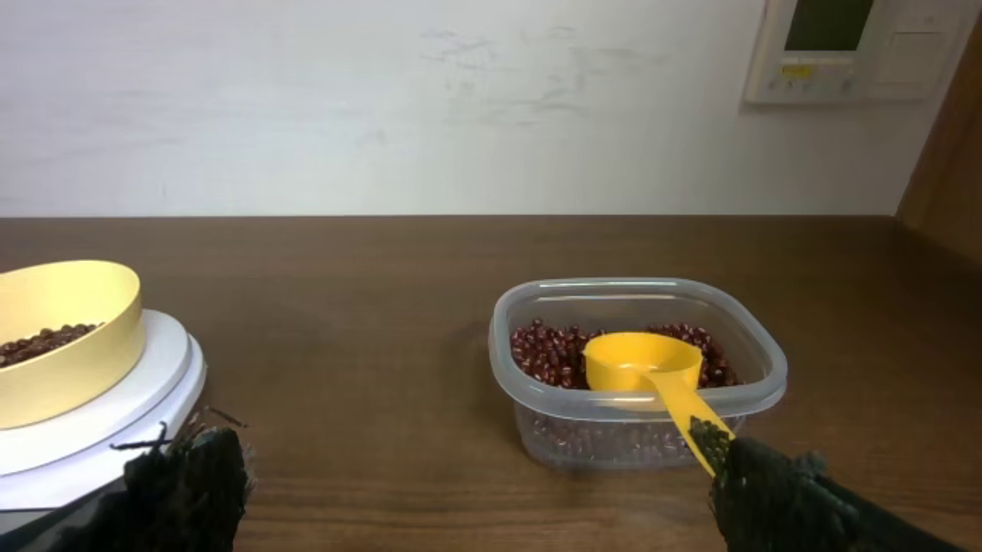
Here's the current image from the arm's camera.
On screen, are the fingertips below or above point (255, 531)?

Above.

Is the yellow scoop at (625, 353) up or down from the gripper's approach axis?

Down.

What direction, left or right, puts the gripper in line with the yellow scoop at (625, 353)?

Right.

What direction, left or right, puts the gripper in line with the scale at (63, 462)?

Left.

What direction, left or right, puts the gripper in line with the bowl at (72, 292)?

Left.

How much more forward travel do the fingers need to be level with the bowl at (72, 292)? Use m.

0.224 meters.

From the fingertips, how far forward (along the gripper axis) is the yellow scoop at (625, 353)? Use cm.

19.4 centimeters.

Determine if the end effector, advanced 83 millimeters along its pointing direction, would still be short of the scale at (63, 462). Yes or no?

Yes.

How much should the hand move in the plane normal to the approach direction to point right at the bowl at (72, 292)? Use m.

0.281 meters to the left / 0.077 meters down.

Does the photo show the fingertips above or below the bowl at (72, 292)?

Below.

